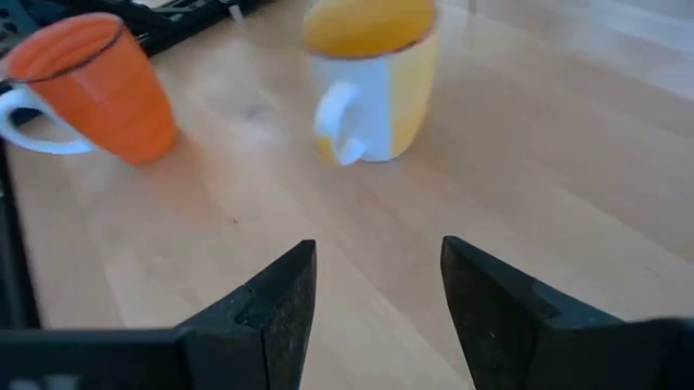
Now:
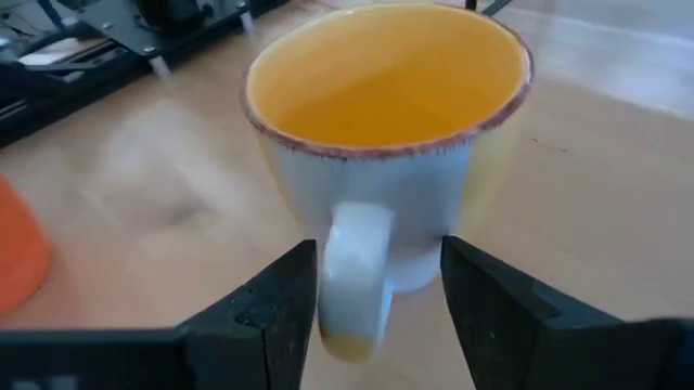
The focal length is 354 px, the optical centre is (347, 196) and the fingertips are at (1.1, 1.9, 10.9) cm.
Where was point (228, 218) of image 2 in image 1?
[282, 116]
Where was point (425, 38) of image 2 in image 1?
out of view
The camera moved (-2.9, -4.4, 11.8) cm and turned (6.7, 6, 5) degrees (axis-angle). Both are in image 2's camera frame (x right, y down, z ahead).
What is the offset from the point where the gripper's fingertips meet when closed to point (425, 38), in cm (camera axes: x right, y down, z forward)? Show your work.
In image 1: out of view, so can't triangulate
Depth ~ 13.9 cm
Right of the camera = (x - centre x) * depth / focal length = (425 - 347) * 13.9 / 354 = 3.1 cm
Down from the camera = (y - centre y) * depth / focal length = (38 - 196) * 13.9 / 354 = -6.2 cm
Offset = (right, down, depth) - fingertips = (3.1, -6.2, 13.9) - (1.1, 1.9, 10.9) = (2.0, -8.1, 3.0) cm
Would the fingertips close on that exact spot? no
